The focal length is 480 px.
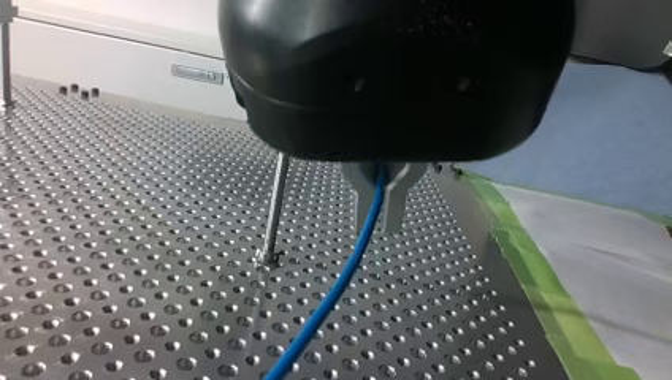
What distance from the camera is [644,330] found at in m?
0.376

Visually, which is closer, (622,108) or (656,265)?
(656,265)

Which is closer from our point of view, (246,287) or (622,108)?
(246,287)

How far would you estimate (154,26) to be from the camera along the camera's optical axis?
1.267 metres

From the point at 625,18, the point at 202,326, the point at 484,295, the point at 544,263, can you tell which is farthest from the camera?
the point at 625,18

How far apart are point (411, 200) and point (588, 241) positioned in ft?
0.685

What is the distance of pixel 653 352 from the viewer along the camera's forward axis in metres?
0.342

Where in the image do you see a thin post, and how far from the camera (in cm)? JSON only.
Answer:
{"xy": [273, 208], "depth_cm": 32.9}

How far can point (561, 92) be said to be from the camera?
104.1 centimetres

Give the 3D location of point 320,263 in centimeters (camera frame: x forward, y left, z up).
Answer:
(35.2, 1.5, -4.3)

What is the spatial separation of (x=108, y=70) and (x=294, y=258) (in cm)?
99.2

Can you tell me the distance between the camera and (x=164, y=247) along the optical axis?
326 mm

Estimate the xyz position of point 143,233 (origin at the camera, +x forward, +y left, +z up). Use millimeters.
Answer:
(338, 139, -20)

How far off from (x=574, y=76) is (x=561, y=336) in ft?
3.019

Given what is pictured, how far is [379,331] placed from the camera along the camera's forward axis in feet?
0.941

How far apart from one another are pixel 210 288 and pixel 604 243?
18.39 inches

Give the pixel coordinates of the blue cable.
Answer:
(333, 292)

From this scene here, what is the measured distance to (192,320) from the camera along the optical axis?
10.28 inches

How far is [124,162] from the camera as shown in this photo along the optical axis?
460 mm
